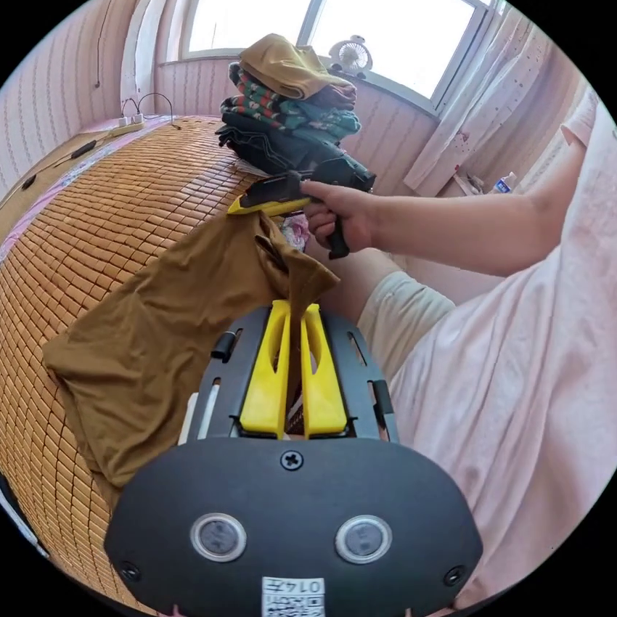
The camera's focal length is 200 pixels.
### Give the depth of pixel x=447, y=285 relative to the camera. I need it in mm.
Its depth is about 1127 mm.

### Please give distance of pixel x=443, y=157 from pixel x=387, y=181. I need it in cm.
Around 60.0 cm.

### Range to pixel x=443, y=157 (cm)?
It's roughly 108.8 cm from the lens.

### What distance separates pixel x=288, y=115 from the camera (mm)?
Approximately 409 mm.

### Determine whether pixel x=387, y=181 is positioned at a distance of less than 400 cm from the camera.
yes

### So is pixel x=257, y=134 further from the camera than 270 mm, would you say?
yes

